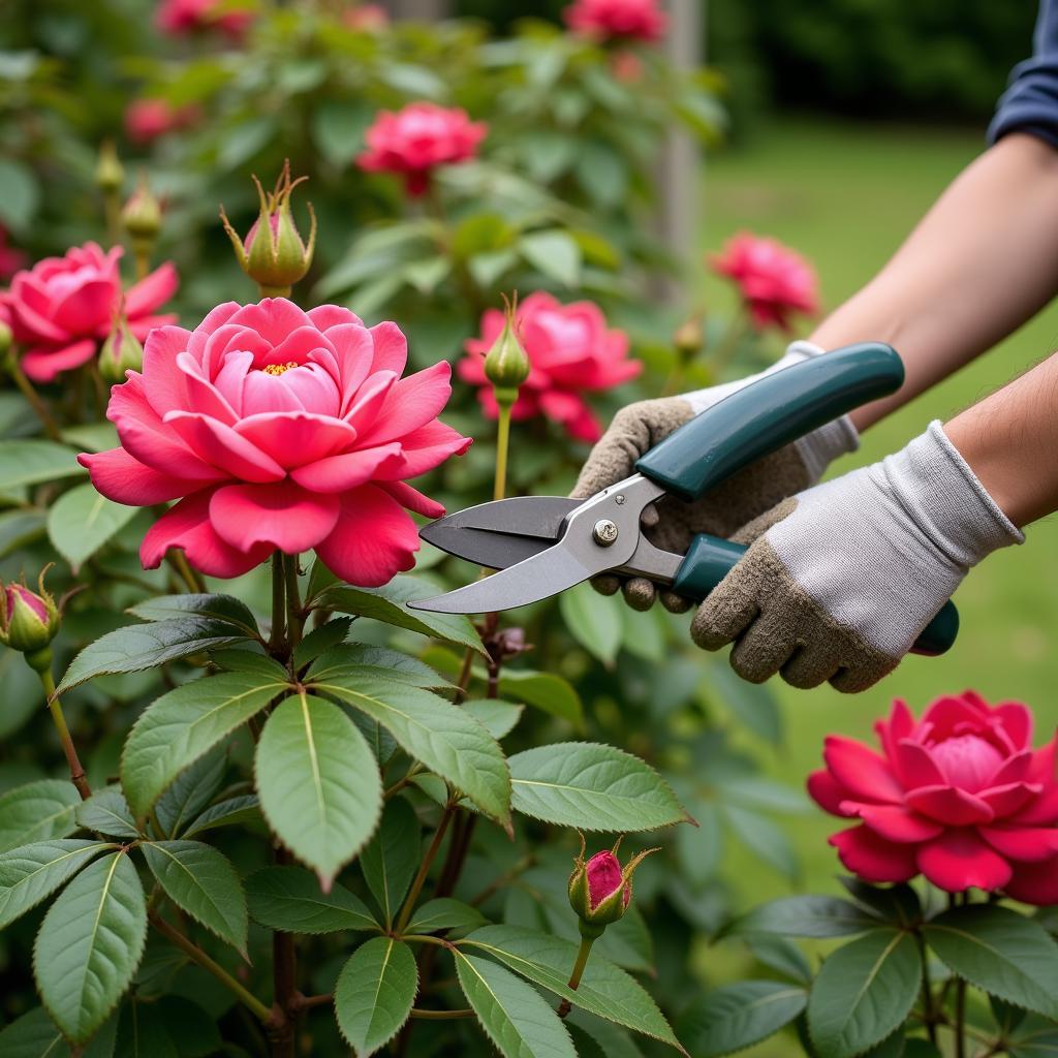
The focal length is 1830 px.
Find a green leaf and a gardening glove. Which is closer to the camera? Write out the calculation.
Green leaf: pixel (593, 983), depth ≈ 66.9 cm
Gardening glove: pixel (852, 568), depth ≈ 74.7 cm
Comparison: 66.9 < 74.7
Closer to the camera: green leaf
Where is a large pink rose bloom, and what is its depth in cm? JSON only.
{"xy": [279, 440], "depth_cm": 61.1}
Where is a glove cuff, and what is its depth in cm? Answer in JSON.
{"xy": [948, 499], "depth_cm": 75.1}
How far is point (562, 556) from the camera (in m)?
0.736
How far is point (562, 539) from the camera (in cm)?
74.0
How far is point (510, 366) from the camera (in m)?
0.739
